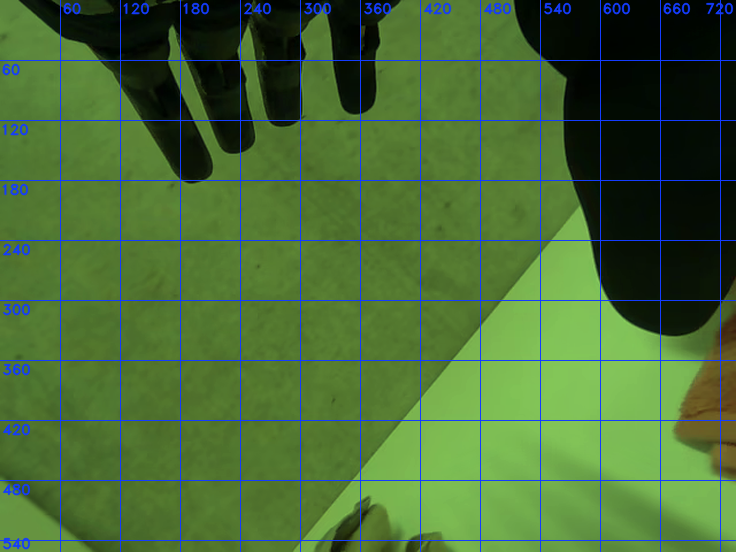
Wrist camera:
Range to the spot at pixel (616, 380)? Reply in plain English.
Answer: The distance between the lens and the spot at pixel (616, 380) is 36.6 centimetres.
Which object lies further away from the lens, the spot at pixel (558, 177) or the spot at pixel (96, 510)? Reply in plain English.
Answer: Of the spot at pixel (558, 177) and the spot at pixel (96, 510), the more remote from the camera is the spot at pixel (558, 177).
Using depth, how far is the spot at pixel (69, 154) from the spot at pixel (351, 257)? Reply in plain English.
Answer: A straight line from the spot at pixel (69, 154) to the spot at pixel (351, 257) would be 42.7 centimetres long.
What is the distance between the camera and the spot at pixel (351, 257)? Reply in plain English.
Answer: The camera depth at the spot at pixel (351, 257) is 69.3 centimetres.
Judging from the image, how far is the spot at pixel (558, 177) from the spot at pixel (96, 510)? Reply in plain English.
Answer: The straight-line distance between the spot at pixel (558, 177) and the spot at pixel (96, 510) is 86.3 centimetres.
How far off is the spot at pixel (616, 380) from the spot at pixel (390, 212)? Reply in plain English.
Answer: Measured in 3D, the distance from the spot at pixel (390, 212) to the spot at pixel (616, 380) is 42.4 centimetres.
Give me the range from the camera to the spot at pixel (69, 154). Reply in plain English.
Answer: The distance from the camera to the spot at pixel (69, 154) comes out to 63.5 centimetres.
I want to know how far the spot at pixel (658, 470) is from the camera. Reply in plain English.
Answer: The depth of the spot at pixel (658, 470) is 27.9 centimetres.
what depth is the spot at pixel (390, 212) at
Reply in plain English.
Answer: From where the picture was taken, the spot at pixel (390, 212) is about 70.7 centimetres away.
